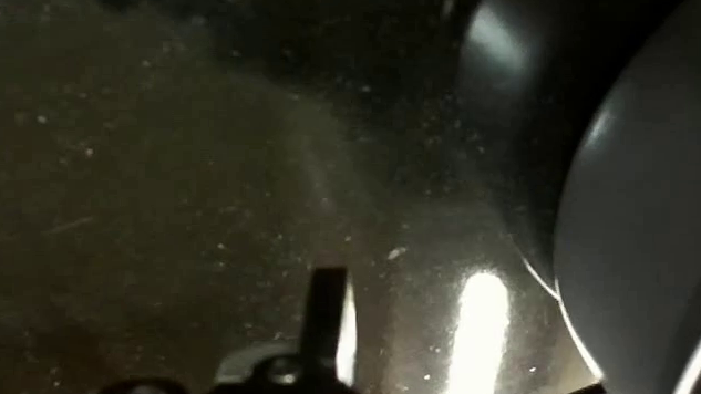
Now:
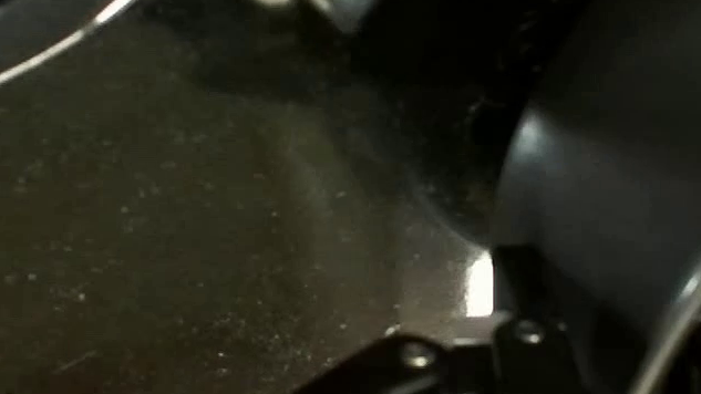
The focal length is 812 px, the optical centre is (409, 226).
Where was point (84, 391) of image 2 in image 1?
[76, 260]
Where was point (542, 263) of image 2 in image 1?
moved
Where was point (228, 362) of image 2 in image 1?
[227, 256]
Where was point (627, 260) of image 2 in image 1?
moved
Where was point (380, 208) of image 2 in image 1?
[403, 112]
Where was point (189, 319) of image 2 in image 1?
[194, 199]
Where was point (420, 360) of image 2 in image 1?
on the gripper
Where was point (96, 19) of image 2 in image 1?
out of view
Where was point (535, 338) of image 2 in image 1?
on the gripper
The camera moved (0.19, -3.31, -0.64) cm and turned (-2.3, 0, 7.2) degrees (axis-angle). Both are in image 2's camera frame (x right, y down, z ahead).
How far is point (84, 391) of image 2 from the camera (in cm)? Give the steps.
In image 1: (76, 260)
Lens distortion: small
Corrected for the turn = (76, 260) rotated by (2.3, 0, -7.2) degrees = (81, 269)
Parallax in y = 269 − 391 = -122 px
Pixels from centre = 269 − 226 = 43 px
Depth = (focal length × move down − pixels from centre × move ahead) / parallax = (812 × (-3.31) − 43 × (-0.64)) / (-122) = (-2687.72 − (-27.52)) / (-122) = -2660.2 / (-122) = 21.8 cm
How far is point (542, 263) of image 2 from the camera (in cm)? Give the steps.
In image 1: it moved, so can't triangulate
Estimated depth ≈ 15.4 cm
